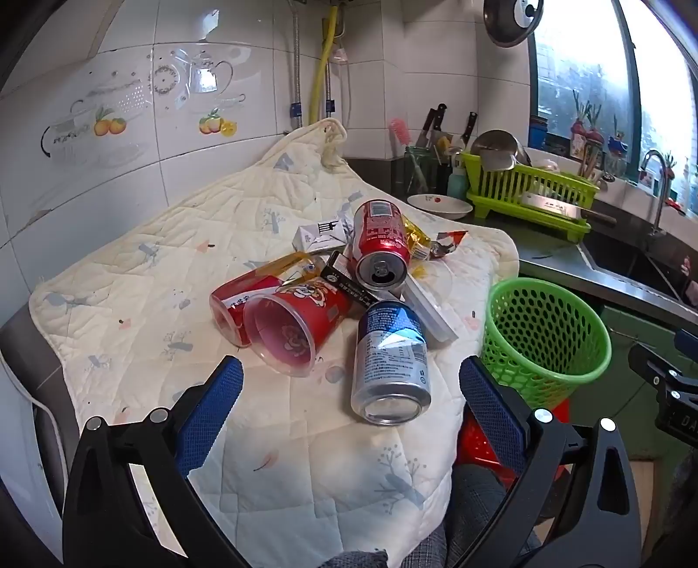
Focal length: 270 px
**What is the depth value of the spot at column 376, row 129? Measure in mm.**
793 millimeters.

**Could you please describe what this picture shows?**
The picture shows a kitchen in which a gripper with blue pads faces a pile of empty cans, cups and wrappers on a quilted cloth, with a green basket nearby.

**From where this photo was taken, how far away is the quilted cloth at column 144, row 271? Measure in mm.**
362 millimeters.

**Distance between the spot at column 284, row 275 and the quilted cloth at column 144, row 271 please
Measure in mm.**
280 millimeters.

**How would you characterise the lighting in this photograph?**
Bright daylight from the window

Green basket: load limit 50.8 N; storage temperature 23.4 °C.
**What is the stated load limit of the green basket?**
The stated load limit of the green basket is 50.8 N.

